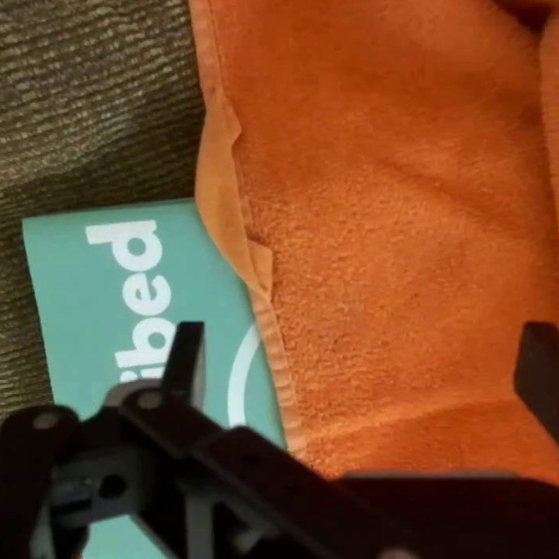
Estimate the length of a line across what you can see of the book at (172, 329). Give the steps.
Real span ≈ 7.9 cm
Opposite edges: (46, 353), (252, 314)
Span in the image = √((252 - 46)² + (353 - 314)²) = 210 px
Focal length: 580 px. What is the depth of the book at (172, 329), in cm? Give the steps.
Distance = focal length · real span / span in the image = 580 · 7.9 / 210 = 21.8 cm
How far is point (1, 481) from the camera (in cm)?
9.1
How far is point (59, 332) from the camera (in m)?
0.217
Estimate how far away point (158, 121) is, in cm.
21.6
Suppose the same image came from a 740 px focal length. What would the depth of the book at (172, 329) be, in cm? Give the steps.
Distance = focal length · real span / span in the image = 740 · 7.9 / 210 = 27.8 cm
